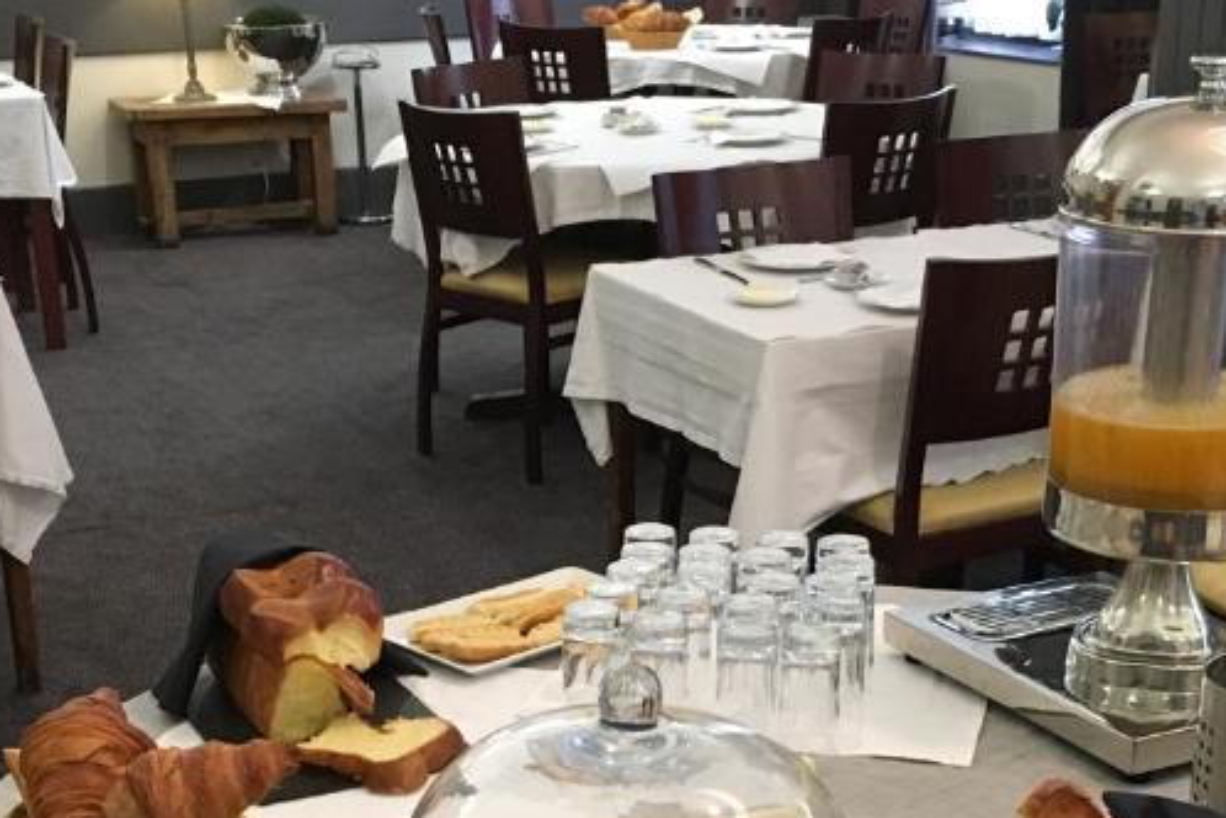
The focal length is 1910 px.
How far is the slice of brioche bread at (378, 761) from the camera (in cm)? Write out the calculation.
Edge pixels: (293, 748), (462, 748)
Physical span ≈ 12.3 cm
Span in the image = 462 - 293 = 169 px
Distance = focal length · physical span / span in the image = 1910 · 12.3 / 169 = 139.0 cm
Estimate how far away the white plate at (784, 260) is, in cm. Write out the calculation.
Edge pixels: (737, 260), (846, 257)
Physical span ≈ 17.2 cm
Span in the image = √((846 - 737)² + (260 - 257)²) = 109 px
Distance = focal length · physical span / span in the image = 1910 · 17.2 / 109 = 301.4 cm
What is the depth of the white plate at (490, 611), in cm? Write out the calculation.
Edge pixels: (385, 640), (600, 579)
Physical span ≈ 19.3 cm
Span in the image = √((600 - 385)² + (640 - 579)²) = 223 px
Distance = focal length · physical span / span in the image = 1910 · 19.3 / 223 = 165.3 cm
